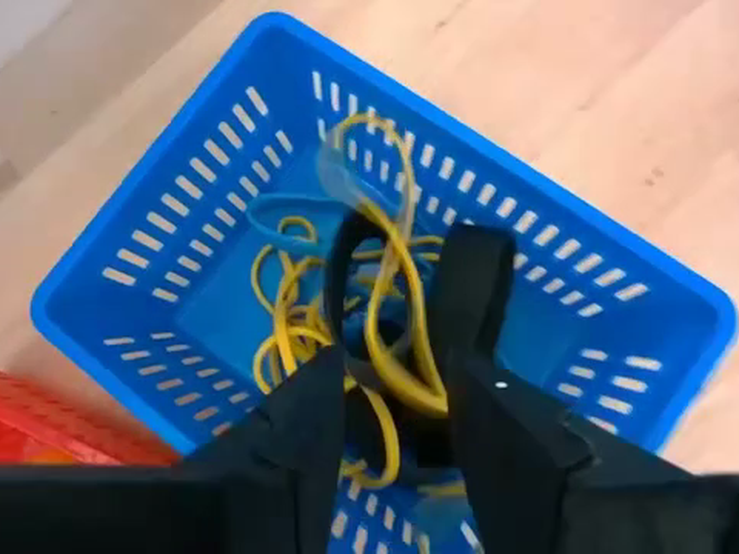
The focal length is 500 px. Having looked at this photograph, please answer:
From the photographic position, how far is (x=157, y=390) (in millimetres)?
137

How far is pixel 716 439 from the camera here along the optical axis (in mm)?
175

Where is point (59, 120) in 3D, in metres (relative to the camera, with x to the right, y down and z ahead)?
(-0.131, -0.066, 0.203)

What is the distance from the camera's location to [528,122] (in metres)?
0.196

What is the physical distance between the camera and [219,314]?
18.4 centimetres

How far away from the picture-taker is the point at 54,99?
8.08 inches

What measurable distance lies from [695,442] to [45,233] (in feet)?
0.840

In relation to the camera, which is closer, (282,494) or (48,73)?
(282,494)

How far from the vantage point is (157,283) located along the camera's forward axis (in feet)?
0.551

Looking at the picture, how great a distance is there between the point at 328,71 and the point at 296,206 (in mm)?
56

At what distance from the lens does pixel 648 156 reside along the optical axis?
0.629ft

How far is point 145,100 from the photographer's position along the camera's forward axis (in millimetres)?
203

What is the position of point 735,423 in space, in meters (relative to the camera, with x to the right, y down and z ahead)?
(0.126, 0.051, 0.175)

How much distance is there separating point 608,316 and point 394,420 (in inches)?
2.96

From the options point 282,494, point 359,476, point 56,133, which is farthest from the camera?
point 56,133

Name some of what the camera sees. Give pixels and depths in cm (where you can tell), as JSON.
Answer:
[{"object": "blue basket", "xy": [159, 277], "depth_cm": 16.7}, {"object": "yellow rubber band", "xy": [405, 362]}]

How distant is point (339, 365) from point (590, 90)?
164mm

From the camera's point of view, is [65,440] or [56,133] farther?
[56,133]
